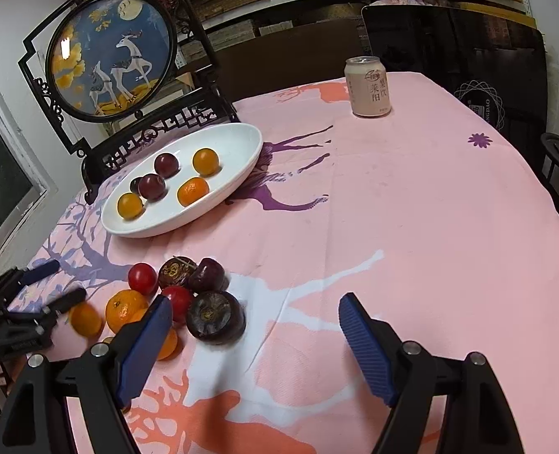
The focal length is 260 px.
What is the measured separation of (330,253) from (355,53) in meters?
1.06

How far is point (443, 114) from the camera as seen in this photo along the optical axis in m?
0.30

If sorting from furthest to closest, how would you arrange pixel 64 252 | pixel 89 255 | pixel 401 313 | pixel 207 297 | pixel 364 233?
pixel 64 252
pixel 89 255
pixel 364 233
pixel 207 297
pixel 401 313

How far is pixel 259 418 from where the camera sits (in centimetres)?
12.2

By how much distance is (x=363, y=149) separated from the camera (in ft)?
0.94

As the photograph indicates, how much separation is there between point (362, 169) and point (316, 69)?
0.95 m

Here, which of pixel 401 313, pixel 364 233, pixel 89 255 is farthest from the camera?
pixel 89 255

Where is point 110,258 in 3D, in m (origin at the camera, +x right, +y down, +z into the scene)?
(-0.221, 0.041, 0.280)

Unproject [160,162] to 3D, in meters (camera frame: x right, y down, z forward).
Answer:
(-0.185, -0.102, 0.359)

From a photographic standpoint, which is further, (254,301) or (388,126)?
(388,126)

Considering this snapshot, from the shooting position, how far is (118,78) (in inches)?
15.10

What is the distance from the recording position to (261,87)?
3.525 feet

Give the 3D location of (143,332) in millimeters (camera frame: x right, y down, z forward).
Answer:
(-51, 40, 81)

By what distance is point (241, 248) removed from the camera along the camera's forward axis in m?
0.23

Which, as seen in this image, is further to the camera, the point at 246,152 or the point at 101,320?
the point at 246,152

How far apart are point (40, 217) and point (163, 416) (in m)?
1.43

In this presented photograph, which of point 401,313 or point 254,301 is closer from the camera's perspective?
point 401,313

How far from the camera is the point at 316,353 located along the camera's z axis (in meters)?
0.15

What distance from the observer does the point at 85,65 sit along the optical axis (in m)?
0.33

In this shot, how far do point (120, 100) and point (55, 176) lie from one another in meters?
1.05

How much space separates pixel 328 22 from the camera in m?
0.80

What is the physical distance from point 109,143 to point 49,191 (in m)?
1.00

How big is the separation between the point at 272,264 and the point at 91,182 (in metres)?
0.52
